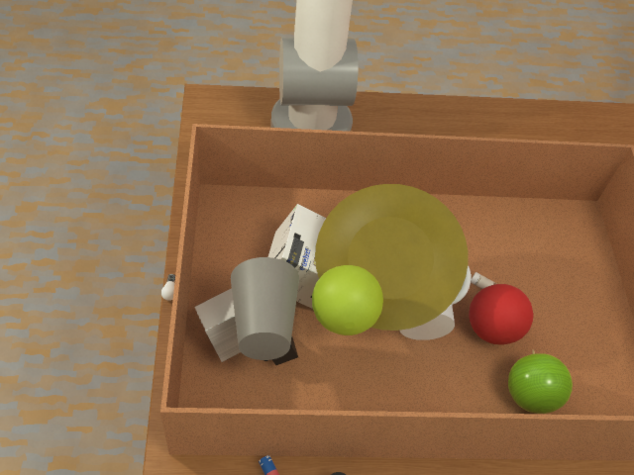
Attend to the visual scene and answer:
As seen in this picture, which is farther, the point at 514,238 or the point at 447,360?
the point at 514,238

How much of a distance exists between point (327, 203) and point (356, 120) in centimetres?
18.0

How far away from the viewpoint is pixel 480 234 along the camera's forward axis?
1062 millimetres

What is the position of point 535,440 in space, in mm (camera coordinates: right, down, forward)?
(241, 225, 827)

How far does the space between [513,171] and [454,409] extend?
0.359 meters

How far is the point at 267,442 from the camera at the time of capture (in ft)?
2.683

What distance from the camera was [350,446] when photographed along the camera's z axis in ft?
2.729

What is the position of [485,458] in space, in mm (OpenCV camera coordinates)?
(197, 258, 870)

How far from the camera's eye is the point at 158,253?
183.5 centimetres

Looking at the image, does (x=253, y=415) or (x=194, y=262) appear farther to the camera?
(x=194, y=262)

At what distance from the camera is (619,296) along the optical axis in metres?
1.019

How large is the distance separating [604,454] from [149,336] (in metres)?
1.098

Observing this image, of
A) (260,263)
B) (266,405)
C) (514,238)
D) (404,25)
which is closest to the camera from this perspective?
(260,263)

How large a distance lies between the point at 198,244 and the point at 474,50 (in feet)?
5.415

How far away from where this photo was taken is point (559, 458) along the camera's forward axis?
87.5cm

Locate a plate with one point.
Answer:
[398,250]

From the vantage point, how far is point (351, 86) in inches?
40.42

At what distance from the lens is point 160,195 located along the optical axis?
1942 mm
